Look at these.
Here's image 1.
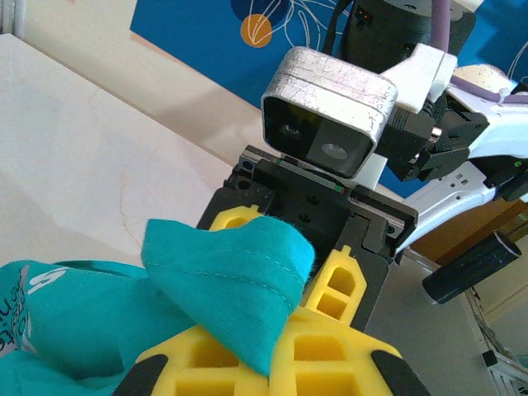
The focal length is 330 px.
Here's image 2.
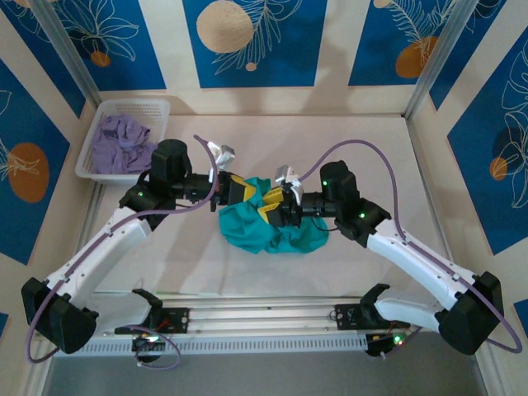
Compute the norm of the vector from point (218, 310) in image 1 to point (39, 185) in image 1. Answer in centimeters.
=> 49.8 centimeters
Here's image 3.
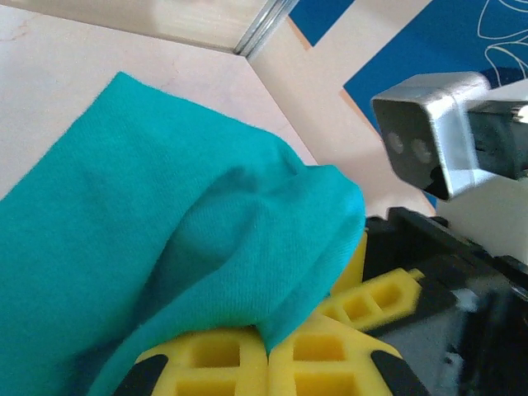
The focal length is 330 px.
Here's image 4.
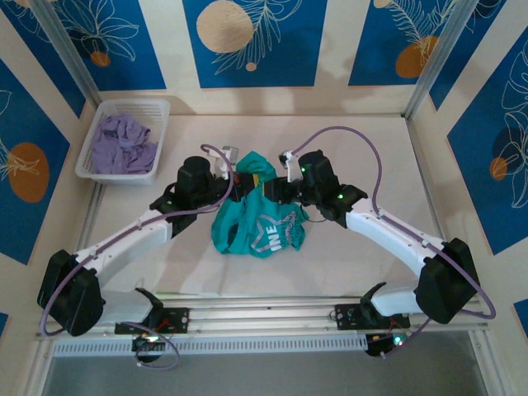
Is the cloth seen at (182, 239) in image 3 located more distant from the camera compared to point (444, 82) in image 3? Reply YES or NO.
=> NO
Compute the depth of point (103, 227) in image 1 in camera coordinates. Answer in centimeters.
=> 46.3 centimeters
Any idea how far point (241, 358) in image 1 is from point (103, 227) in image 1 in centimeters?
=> 45.7 centimeters
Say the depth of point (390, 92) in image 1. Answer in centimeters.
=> 10.8 centimeters
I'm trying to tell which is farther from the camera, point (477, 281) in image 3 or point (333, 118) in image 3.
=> Point (333, 118) in image 3
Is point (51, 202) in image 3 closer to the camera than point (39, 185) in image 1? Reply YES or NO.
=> YES
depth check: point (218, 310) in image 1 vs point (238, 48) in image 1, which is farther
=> Point (238, 48) in image 1
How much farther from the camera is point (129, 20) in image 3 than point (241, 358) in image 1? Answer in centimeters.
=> 48.0 centimeters
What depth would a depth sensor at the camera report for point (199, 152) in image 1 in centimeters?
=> 70.6 centimeters
